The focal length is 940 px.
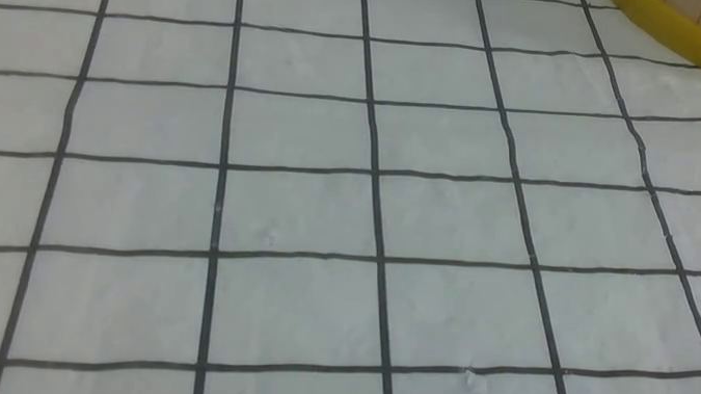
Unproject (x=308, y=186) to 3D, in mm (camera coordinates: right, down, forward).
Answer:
(-13, -3, 298)

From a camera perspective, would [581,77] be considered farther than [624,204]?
Yes

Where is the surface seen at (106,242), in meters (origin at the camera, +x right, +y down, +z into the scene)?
(-0.068, 0.013, 0.272)

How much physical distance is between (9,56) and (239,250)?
0.115m

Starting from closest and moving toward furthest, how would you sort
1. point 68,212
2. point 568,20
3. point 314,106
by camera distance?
1. point 68,212
2. point 314,106
3. point 568,20

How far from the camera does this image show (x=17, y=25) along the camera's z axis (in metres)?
0.342

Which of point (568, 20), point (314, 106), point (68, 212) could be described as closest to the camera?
point (68, 212)

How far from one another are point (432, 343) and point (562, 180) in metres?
0.089

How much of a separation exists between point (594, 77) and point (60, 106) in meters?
0.193

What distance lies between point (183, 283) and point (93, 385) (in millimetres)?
39

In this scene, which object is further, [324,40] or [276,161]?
[324,40]

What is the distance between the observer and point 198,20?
359 mm

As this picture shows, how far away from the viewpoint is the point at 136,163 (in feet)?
0.975

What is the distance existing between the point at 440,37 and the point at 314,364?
6.61 inches

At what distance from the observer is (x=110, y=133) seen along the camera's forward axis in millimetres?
306

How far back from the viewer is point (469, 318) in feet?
0.864

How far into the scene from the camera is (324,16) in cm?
37.1

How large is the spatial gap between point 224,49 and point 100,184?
0.081m

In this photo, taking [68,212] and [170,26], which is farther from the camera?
[170,26]

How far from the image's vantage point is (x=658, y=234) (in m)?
0.298

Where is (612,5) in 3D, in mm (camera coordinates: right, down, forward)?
(113, -82, 401)

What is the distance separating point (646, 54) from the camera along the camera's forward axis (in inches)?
14.80

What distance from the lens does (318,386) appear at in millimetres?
242
